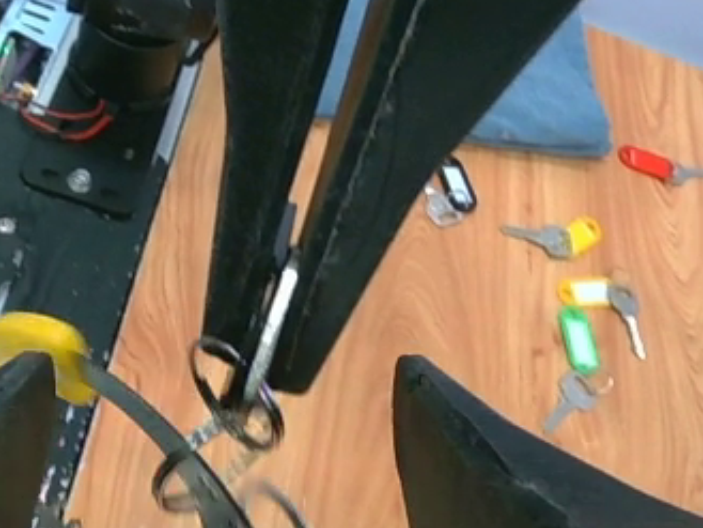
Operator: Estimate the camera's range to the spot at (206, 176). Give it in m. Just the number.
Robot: 0.518
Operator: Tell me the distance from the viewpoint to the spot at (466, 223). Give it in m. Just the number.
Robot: 0.581
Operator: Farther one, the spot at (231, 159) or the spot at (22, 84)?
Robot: spot at (22, 84)
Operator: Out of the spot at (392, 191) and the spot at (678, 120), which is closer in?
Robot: spot at (392, 191)
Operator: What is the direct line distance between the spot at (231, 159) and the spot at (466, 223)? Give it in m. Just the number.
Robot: 0.497
